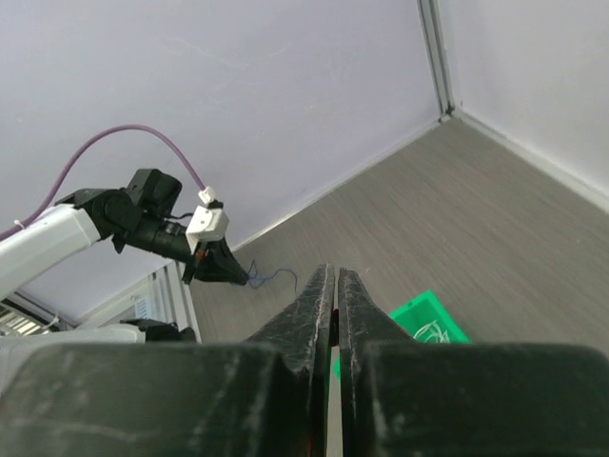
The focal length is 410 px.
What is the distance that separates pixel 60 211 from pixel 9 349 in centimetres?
16.8

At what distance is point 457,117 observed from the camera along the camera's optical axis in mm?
932

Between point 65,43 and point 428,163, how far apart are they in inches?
26.68

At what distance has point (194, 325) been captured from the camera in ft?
2.72

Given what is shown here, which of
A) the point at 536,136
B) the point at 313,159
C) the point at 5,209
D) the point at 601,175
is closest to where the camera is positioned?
the point at 601,175

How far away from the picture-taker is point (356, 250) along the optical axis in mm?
782

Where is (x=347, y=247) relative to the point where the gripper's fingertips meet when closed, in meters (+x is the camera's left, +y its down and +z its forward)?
(-0.074, 0.019, 0.649)

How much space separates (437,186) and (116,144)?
613mm

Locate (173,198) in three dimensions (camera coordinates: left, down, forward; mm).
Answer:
(206, -48, 678)

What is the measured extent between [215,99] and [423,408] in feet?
2.72

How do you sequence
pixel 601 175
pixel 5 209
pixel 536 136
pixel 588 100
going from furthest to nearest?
pixel 5 209, pixel 536 136, pixel 601 175, pixel 588 100

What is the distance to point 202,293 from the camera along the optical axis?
88.1cm

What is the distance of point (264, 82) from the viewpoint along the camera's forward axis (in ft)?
2.66

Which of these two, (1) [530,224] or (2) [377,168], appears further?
(2) [377,168]

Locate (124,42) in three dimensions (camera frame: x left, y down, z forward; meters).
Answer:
(0.292, -0.303, 0.698)

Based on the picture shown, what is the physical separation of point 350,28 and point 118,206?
1.789 ft

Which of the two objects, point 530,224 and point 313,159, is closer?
point 530,224

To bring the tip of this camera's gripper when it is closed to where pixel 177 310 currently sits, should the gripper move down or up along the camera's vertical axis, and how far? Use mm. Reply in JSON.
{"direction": "down", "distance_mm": 152}

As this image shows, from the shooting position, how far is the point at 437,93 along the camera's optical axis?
95.9cm

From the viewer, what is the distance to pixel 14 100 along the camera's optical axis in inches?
27.45

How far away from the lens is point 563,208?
657 millimetres

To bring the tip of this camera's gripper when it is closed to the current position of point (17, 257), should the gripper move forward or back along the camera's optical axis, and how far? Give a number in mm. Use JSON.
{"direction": "forward", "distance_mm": 357}

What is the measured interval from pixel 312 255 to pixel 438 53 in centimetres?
51.9

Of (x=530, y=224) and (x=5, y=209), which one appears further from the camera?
(x=5, y=209)

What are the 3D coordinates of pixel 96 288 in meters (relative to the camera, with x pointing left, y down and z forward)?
(0.457, 0.134, 0.954)

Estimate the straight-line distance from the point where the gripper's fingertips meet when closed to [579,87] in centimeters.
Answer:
63.4

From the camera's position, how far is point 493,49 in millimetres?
719
